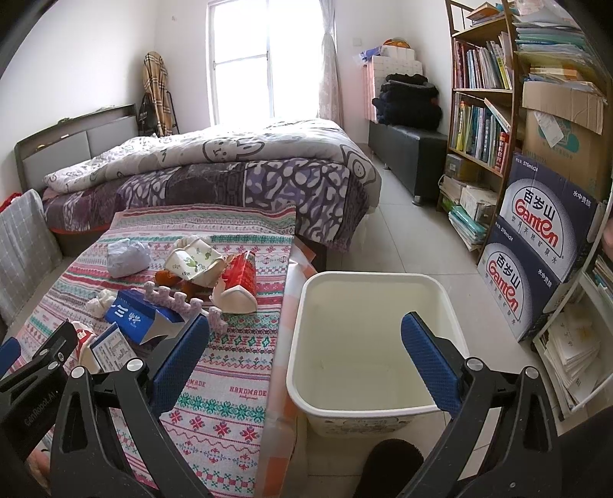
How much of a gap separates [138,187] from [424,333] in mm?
875

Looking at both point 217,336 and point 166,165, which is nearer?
point 217,336

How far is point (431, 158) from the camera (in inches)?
40.33

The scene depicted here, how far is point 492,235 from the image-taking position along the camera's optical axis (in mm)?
648

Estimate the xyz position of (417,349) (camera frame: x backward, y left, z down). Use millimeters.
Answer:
(-87, -47, 42)

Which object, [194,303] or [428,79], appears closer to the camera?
[194,303]

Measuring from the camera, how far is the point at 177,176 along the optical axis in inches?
24.95

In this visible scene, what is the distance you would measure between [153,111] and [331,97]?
76.26 inches

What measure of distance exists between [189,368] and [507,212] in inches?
34.96

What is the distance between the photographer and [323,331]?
0.434 metres

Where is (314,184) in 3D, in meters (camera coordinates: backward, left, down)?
(-0.577, -0.020, -0.165)

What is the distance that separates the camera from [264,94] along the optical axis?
2.226 m

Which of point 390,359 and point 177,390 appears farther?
point 390,359

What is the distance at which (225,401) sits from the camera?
0.204m

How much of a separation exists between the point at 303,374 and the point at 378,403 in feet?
0.666

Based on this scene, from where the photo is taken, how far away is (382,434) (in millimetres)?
340

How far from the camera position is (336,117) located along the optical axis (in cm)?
216.8

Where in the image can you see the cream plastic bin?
(303,398)
